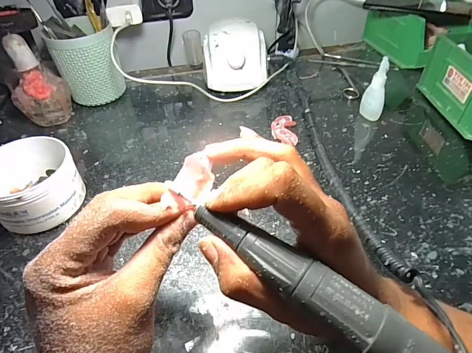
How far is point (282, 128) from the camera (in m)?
0.443
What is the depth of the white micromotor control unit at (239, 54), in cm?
54.3
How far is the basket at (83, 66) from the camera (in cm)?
50.7
